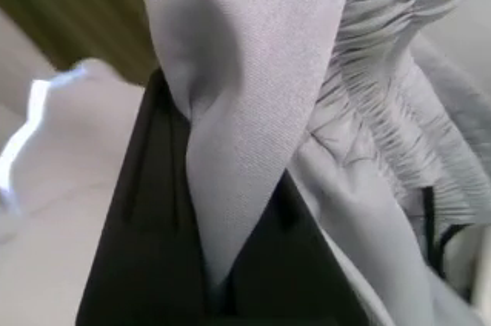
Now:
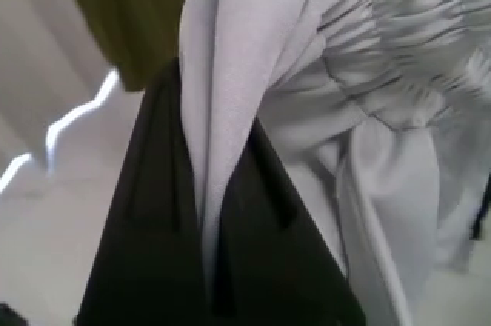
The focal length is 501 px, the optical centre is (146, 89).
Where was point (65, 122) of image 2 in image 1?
[10, 155]
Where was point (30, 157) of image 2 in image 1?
out of view
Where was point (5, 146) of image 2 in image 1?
out of view
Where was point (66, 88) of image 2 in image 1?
out of view
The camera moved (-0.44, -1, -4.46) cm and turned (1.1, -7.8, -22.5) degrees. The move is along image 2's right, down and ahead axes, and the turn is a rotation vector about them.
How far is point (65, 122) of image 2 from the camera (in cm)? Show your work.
Same point in image 1: (10, 155)
Lens distortion: small
With the camera's turn undone = (10, 155) rotated by (-1.1, 7.8, 22.5) degrees = (63, 120)
Shift in x = 63 - 65 = -2 px, too small to triangulate
Depth by eye ~ 148.9 cm
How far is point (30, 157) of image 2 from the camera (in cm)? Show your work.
Same point in image 1: out of view, so can't triangulate
Depth by eye ~ 143.3 cm
